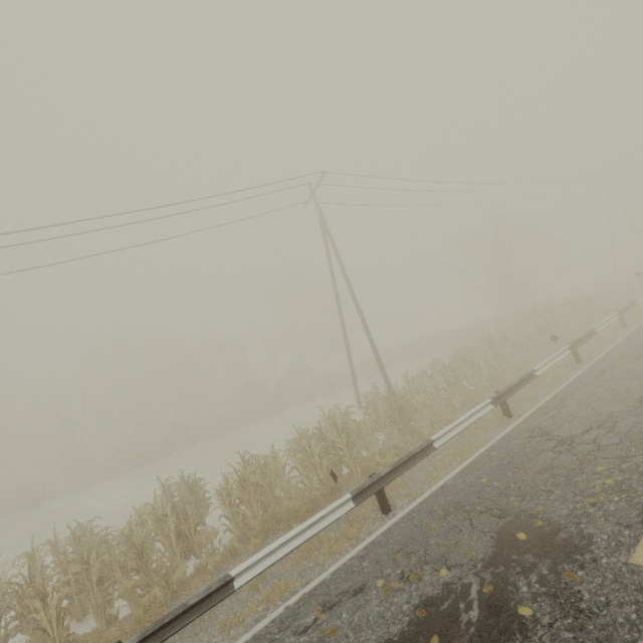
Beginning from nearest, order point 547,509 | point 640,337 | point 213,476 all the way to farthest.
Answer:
point 547,509
point 640,337
point 213,476

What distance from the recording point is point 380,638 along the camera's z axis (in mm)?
3967

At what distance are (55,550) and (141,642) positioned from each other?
8.73 meters

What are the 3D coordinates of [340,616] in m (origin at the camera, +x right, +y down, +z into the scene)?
(0.26, 4.17, 4.55)

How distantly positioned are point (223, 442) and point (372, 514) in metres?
21.5

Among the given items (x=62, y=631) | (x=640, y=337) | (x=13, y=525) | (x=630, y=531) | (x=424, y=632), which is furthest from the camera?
(x=13, y=525)

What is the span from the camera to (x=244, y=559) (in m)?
7.33

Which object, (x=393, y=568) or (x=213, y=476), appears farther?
(x=213, y=476)

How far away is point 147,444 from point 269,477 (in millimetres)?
26402

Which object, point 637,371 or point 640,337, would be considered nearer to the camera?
point 637,371

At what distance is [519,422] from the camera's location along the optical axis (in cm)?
866

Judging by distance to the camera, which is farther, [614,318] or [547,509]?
[614,318]

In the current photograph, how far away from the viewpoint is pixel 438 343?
30.8 metres

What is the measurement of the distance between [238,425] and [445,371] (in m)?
21.3

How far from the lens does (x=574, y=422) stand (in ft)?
24.4

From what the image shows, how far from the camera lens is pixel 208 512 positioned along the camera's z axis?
1141cm

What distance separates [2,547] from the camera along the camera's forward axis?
18.7 m

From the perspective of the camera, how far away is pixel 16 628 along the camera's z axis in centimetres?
780
